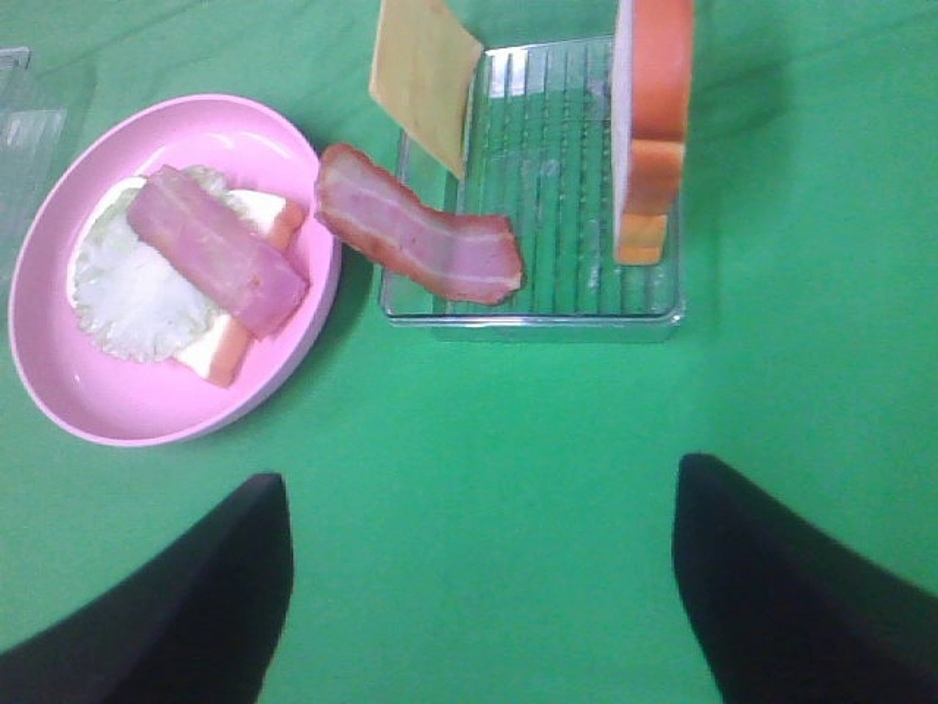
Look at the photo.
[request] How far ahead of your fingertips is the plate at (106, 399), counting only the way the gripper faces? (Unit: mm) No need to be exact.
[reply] Approx. 275 mm.
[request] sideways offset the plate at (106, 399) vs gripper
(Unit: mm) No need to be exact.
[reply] Left: 197 mm.
